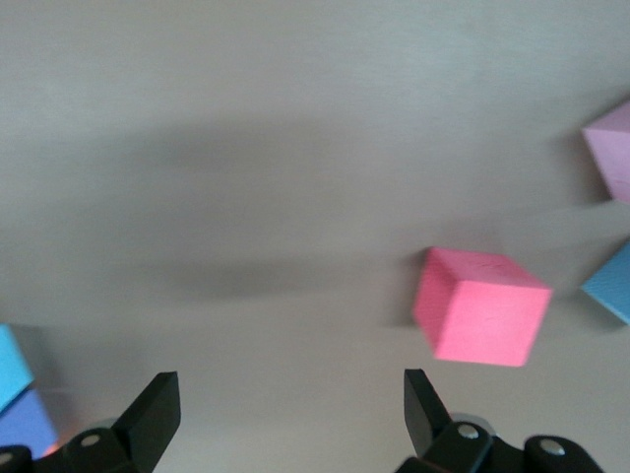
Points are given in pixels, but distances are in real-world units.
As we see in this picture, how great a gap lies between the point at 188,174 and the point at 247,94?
7.1 centimetres

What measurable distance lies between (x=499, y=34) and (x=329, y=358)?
0.885 feet

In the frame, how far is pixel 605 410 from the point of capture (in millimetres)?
344

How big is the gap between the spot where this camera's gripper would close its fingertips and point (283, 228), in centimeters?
14.1

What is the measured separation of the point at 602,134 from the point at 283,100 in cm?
21.1

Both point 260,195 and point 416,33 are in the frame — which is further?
point 260,195

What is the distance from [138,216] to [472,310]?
24.6 centimetres

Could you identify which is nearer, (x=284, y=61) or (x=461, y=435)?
(x=461, y=435)

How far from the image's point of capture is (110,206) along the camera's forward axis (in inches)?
11.07

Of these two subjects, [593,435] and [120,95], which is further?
[593,435]

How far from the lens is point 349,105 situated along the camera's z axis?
258mm

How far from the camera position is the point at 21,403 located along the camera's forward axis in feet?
1.079

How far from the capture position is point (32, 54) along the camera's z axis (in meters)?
0.246

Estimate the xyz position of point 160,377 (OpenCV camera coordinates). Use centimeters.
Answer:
(-5.8, 5.2, 14.1)

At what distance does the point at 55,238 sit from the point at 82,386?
0.140 meters

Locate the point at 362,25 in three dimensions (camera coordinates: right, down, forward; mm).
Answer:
(29, -135, 241)

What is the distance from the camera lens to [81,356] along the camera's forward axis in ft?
1.070

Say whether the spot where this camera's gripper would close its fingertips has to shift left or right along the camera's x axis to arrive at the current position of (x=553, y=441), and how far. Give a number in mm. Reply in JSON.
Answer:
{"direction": "right", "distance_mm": 71}

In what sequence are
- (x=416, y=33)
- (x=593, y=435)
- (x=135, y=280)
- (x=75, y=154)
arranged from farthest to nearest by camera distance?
(x=593, y=435) → (x=135, y=280) → (x=75, y=154) → (x=416, y=33)

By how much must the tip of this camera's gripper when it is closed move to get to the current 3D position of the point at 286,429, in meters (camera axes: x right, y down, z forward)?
(-0.018, 0.118, 0.188)

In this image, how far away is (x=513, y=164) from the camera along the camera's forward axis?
270mm

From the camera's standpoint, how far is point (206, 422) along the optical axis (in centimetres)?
35.0

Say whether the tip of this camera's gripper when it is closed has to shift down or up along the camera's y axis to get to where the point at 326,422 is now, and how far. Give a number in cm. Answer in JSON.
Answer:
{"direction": "down", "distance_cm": 11.0}

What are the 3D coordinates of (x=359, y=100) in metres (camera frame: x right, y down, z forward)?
(0.029, -0.093, 0.256)

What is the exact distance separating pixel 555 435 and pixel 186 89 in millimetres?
434

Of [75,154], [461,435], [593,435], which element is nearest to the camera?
[461,435]

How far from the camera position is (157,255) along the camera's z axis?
0.295 meters
